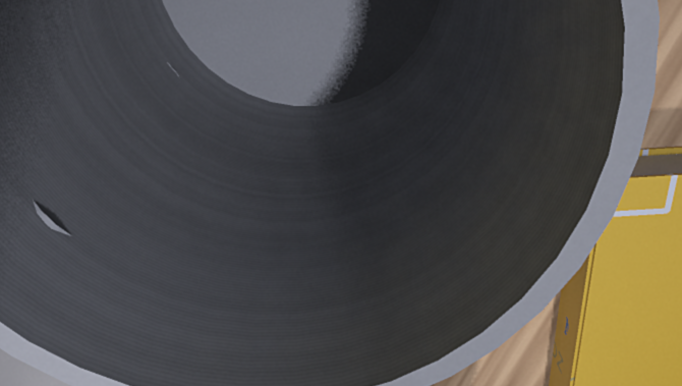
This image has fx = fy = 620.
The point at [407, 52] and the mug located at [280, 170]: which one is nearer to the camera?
the mug located at [280, 170]
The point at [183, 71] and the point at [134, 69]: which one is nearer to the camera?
the point at [134, 69]
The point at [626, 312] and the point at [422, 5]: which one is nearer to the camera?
the point at [422, 5]
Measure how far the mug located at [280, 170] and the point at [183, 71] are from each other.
3.8 cm
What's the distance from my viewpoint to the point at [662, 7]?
15.9 cm
